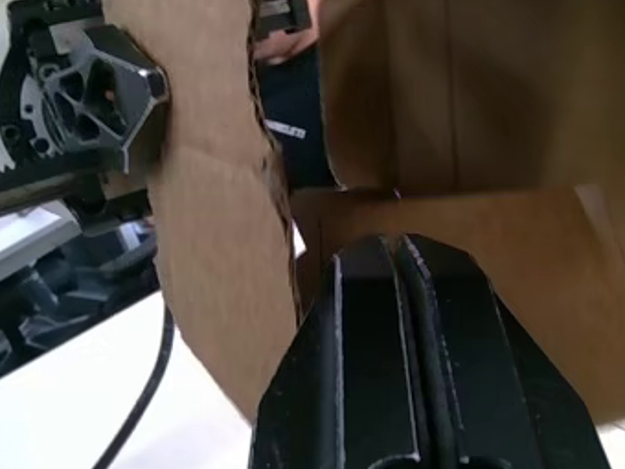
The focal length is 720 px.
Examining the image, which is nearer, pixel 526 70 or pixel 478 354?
pixel 478 354

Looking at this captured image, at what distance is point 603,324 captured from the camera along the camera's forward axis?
10.5 cm

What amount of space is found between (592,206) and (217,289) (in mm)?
62

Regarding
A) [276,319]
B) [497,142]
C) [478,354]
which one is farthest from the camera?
[497,142]

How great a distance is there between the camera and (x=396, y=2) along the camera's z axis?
0.524ft

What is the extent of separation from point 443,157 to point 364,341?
0.093 metres

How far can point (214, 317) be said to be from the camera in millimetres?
124

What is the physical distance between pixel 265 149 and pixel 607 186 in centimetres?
5.5

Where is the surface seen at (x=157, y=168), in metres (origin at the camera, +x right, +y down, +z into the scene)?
(-0.030, -0.013, 0.139)

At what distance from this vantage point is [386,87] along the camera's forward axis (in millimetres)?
168

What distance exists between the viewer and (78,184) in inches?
6.54

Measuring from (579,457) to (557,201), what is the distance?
6.4 centimetres

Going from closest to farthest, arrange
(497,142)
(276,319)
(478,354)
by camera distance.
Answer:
(478,354), (276,319), (497,142)

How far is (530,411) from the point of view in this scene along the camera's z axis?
6.4cm

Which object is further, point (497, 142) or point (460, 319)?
point (497, 142)

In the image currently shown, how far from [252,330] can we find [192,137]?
0.105 feet

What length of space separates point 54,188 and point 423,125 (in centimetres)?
8.4

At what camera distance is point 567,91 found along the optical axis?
11.2 cm

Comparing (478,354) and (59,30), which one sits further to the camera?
(59,30)

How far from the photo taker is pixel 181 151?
0.399ft

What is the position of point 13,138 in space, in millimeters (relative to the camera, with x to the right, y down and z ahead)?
(-81, -26, 198)

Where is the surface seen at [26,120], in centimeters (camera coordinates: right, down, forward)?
(-7.6, -3.0, 19.4)

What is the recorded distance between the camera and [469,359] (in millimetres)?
68
